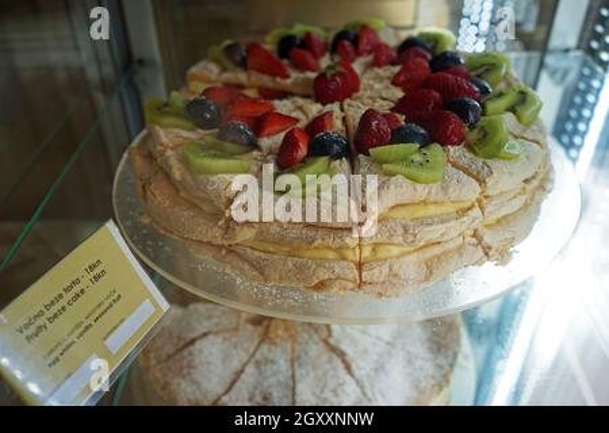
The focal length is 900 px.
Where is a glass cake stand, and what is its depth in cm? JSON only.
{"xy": [348, 303], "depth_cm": 57.2}
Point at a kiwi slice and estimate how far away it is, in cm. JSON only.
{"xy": [214, 161], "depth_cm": 58.8}
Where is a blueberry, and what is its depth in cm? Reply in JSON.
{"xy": [329, 145], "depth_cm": 59.2}
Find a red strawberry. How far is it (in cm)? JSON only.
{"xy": [451, 87], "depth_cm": 64.6}
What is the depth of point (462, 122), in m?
0.614
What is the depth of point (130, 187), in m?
0.665
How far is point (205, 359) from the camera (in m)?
0.711
